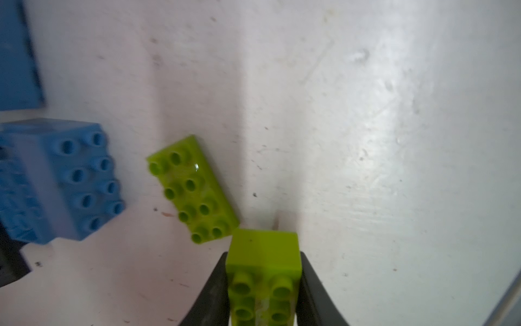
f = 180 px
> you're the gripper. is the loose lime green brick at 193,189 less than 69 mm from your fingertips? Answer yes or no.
yes
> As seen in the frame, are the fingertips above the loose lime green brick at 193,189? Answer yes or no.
no
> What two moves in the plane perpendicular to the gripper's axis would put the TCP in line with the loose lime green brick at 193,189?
39 mm left; 25 mm up
